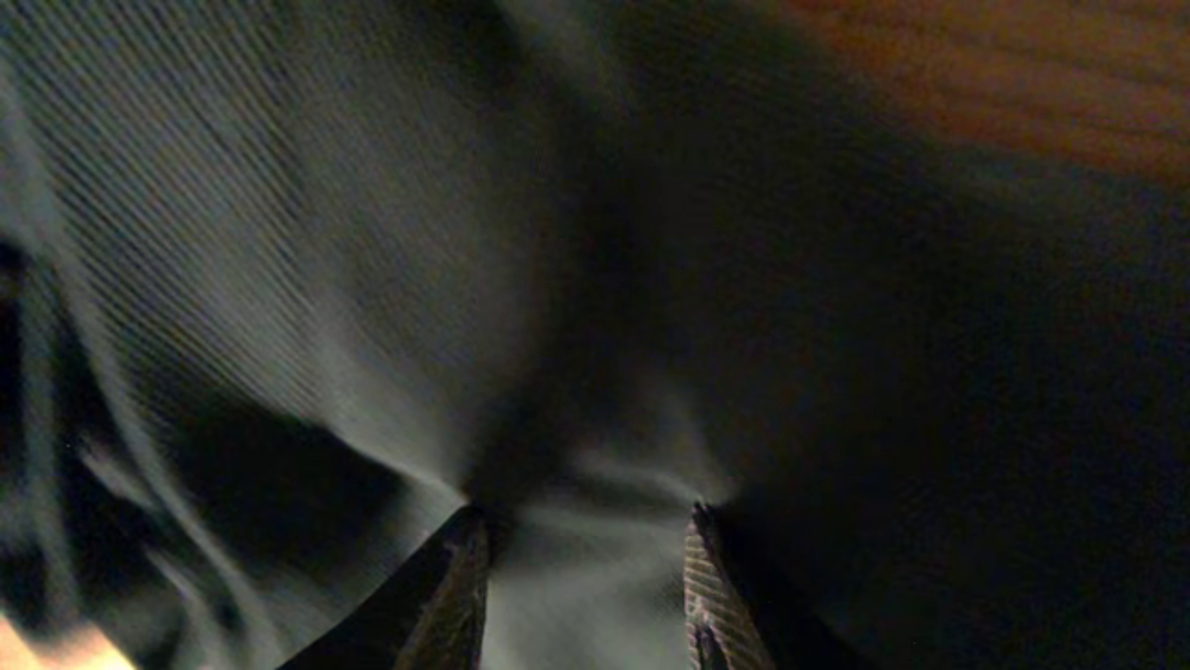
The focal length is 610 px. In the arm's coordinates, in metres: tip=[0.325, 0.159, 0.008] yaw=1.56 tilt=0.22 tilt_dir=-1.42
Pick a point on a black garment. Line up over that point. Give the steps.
Black garment: at (651, 257)
Spot straight below the gripper: (588, 554)
Error right in the picture ~ 0.006 m
Error up in the picture ~ 0.048 m
Picture right, in the arm's axes = (cos(yaw), sin(yaw)) = (cos(1.56), sin(1.56)) = (0.011, 1.000)
Picture up, in the arm's axes = (-sin(yaw), cos(yaw)) = (-1.000, 0.011)
Move = error right * picture right + error up * picture up = 0.006 * (0.011, 1.000) + 0.048 * (-1.000, 0.011) = (-0.048, 0.007) m
Target = tip + move = (0.325, 0.159) + (-0.048, 0.007) = (0.277, 0.166) m
Length of the move = sqrt((-0.048)**2 + 0.007**2) = 0.049 m
Lined up already (within 0.02 m)? 0.049 >= 0.02, so no
